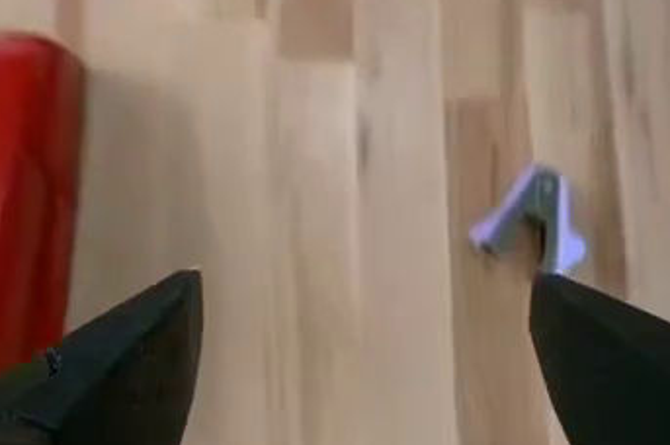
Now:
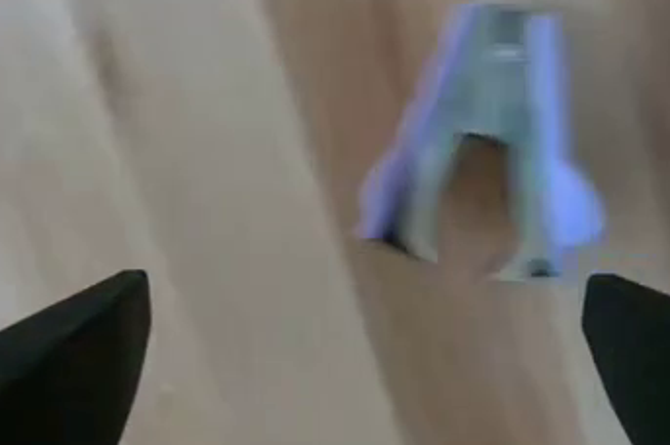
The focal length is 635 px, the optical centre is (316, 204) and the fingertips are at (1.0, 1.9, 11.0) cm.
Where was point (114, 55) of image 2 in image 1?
[369, 141]
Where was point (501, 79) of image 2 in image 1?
[545, 196]
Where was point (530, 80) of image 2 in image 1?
[557, 200]
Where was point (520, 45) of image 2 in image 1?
[553, 187]
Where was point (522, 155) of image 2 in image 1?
[551, 226]
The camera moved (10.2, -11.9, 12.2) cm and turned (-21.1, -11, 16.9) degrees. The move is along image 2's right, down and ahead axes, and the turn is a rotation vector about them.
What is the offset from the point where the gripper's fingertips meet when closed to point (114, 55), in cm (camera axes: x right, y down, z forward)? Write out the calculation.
Match in image 1: (369, 141)
Lens distortion: small
Without the rotation = (369, 141) rotated by (21.1, 11, -16.9) degrees = (447, -156)
Disparity in x = 447 - 114 = 333 px
Pixels from centre = 447 - 316 = 131 px
Depth = (focal length * move right - pixels from centre * move ahead) / disparity = (635 * 10.2 - 131 * 12.2) / 333 = (6477 - 1598.2) / 333 = 4878.8 / 333 = 14.7 cm
Right of the camera = (x - centre x) * depth / focal length = (114 - 316) * 14.7 / 635 = -4.7 cm
Down from the camera = (y - centre y) * depth / focal length = (55 - 204) * 14.7 / 635 = -3.4 cm
Offset = (right, down, depth) - fingertips = (-4.7, -3.4, 14.7) - (1.0, 1.9, 11.0) = (-5.7, -5.3, 3.7) cm
Between the fingers? no
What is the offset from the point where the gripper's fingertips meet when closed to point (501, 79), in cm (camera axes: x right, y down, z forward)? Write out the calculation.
Match in image 1: (545, 196)
Lens distortion: small
Without the rotation = (545, 196) rotated by (21.1, 11, -16.9) degrees = (674, -166)
Disparity in y = -166 - 79 = -245 px
Pixels from centre = -166 - 204 = -370 px
Depth = (focal length * move down - pixels from centre * move ahead) / disparity = (635 * (-11.9) - (-370) * 12.2) / (-245) = (-7556.5 - (-4514)) / (-245) = -3042.5 / (-245) = 12.4 cm
Right of the camera = (x - centre x) * depth / focal length = (501 - 316) * 12.4 / 635 = 3.6 cm
Down from the camera = (y - centre y) * depth / focal length = (79 - 204) * 12.4 / 635 = -2.4 cm
Offset = (right, down, depth) - fingertips = (3.6, -2.4, 12.4) - (1.0, 1.9, 11.0) = (2.6, -4.3, 1.4) cm
Between the fingers? no
